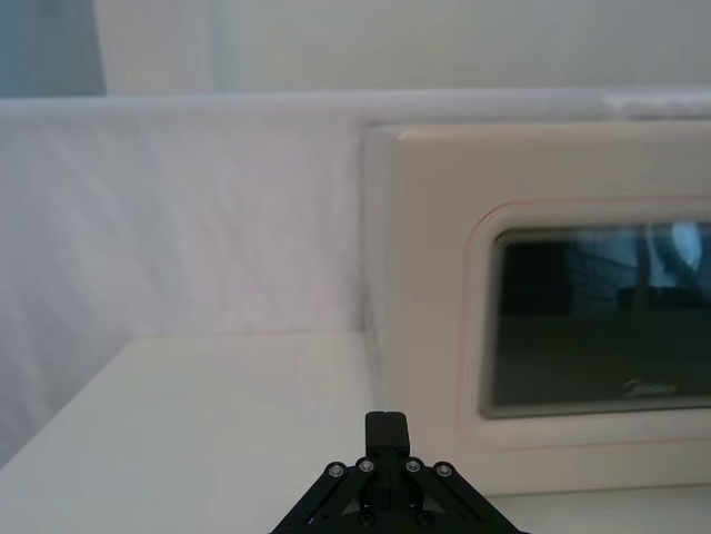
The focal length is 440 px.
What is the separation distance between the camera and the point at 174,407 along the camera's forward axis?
0.406 metres

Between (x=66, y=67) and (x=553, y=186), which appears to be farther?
(x=66, y=67)

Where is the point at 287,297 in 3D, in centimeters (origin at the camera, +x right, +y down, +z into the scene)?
(-9.1, 3.8, 55.7)

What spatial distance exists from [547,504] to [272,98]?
452mm

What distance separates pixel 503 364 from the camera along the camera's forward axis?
0.853 ft

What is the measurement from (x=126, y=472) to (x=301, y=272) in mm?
286

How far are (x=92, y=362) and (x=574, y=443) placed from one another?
1.829 feet

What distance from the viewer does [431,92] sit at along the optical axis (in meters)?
0.501

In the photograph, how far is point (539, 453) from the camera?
0.275 meters

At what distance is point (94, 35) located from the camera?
509mm

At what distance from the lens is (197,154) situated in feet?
1.620

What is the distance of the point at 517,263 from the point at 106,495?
1.031 feet

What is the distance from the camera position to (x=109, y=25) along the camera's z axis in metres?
0.506

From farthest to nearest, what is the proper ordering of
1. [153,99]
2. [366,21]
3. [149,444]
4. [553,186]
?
[366,21], [153,99], [149,444], [553,186]

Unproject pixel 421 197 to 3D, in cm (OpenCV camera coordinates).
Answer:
(3.1, -3.5, 22.1)

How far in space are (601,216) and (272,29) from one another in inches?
17.79

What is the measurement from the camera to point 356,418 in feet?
1.262

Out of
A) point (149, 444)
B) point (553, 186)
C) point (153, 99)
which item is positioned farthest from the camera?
point (153, 99)

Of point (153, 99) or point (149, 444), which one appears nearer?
point (149, 444)

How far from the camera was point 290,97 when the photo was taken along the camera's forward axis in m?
0.488

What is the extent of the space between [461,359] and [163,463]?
9.61 inches

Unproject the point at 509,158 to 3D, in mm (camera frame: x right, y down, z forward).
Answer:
(74, -54, 218)

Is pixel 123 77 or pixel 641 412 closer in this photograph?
pixel 641 412
